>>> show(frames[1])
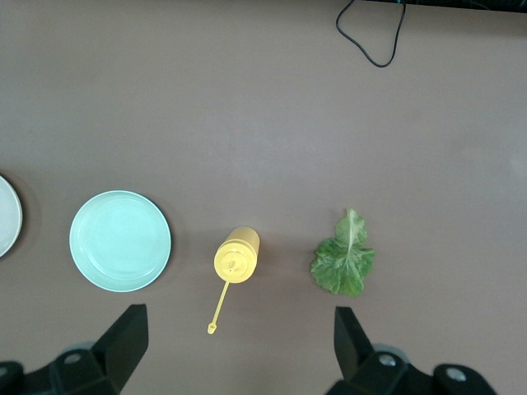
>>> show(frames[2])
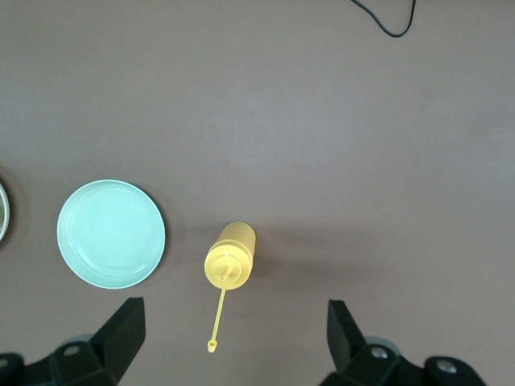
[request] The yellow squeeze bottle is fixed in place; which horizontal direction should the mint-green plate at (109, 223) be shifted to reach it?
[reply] Right.
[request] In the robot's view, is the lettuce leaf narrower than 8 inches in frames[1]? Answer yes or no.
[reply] Yes.
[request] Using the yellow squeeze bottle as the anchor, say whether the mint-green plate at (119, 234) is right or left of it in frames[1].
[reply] Left.
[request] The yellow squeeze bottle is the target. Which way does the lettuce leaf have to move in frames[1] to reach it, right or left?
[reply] Left.
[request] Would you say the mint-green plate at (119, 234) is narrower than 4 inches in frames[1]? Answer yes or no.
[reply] No.
